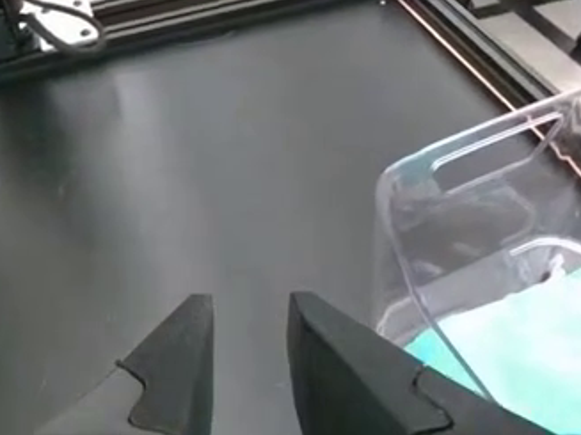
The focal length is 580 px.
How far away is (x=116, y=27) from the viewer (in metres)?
0.489

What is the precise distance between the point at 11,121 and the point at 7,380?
228 mm

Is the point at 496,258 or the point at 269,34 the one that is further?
the point at 269,34

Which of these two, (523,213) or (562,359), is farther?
(523,213)

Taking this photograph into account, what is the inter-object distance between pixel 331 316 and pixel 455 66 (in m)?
0.434

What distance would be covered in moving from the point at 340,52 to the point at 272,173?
15.2 centimetres

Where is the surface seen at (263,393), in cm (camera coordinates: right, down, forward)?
(-1.5, 9.2, 30.3)

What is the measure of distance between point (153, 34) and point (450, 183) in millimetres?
279

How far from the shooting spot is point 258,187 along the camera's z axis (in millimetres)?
398

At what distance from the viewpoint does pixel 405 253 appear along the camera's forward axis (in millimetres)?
366

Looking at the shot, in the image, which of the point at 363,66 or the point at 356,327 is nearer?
the point at 356,327

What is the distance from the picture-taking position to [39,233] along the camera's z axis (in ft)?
1.190

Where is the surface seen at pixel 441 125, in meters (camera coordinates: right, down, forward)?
(0.107, -0.067, 0.443)

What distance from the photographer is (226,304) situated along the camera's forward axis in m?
0.337

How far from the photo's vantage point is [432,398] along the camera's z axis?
68 millimetres

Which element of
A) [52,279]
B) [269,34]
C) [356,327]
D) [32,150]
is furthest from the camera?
[269,34]

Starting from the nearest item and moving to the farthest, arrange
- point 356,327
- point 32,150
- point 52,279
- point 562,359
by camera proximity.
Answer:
point 356,327 < point 562,359 < point 52,279 < point 32,150

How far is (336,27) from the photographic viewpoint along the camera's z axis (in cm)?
52.3

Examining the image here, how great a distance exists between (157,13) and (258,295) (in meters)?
0.309

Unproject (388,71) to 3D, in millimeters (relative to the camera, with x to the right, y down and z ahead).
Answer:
(76, -118, 484)

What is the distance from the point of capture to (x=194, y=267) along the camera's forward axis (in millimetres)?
353

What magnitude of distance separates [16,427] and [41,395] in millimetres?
20

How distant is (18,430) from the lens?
0.280 m
